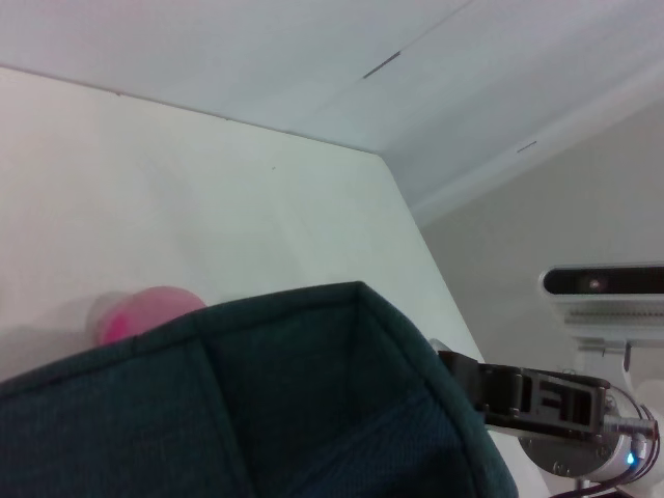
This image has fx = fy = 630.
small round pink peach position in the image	(145,310)
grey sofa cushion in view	No.
